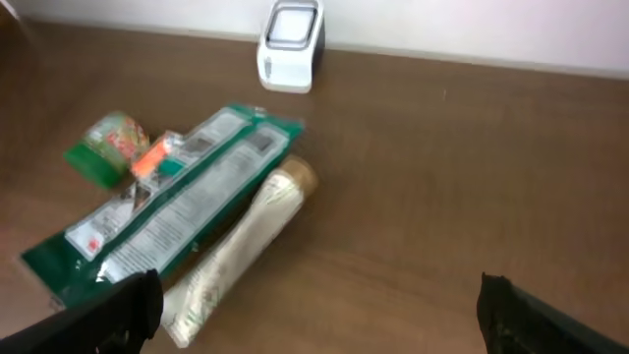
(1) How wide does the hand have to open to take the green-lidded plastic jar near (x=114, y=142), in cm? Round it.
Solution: ~9 centimeters
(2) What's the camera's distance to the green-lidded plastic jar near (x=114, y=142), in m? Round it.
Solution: ~0.40 meters
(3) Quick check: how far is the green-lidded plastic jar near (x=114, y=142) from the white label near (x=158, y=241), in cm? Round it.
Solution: ~18 centimeters
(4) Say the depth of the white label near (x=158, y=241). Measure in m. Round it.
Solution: ~0.30 meters
